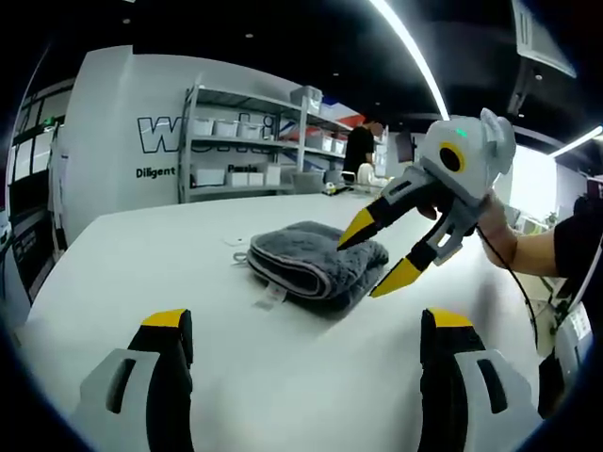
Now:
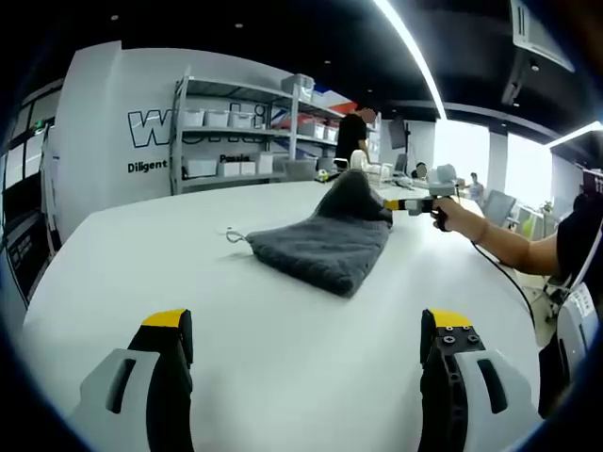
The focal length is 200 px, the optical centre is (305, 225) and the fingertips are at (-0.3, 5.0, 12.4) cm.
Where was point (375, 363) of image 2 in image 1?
[373, 366]
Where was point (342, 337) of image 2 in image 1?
[340, 343]
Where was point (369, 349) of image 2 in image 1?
[368, 354]
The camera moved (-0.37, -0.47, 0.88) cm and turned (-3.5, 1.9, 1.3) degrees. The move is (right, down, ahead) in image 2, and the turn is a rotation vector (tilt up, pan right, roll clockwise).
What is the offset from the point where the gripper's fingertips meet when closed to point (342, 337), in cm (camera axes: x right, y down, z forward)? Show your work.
Same point in image 1: (340, 343)
Lens distortion: noticeable, but triangulation still works here
With the camera's turn undone = (340, 343) rotated by (3.5, -1.9, -1.3) degrees = (335, 326)
Disparity in y = 326 - 337 = -11 px
Pixels from centre = 326 - 225 = 101 px
Depth = (focal length × move down - pixels from centre × move ahead) / disparity = (200 × (-0.47) - 101 × 0.88) / (-11) = (-94 - 88.88) / (-11) = -182.88 / (-11) = 16.6 cm
Right of the camera ≈ 3.5 cm
Down from the camera ≈ 10.7 cm
From the fingertips = (right, down, depth) - fingertips = (3.5, 10.7, 16.6) - (-0.3, 5.0, 12.4) = (3.8, 5.7, 4.2) cm
Between the fingers? no
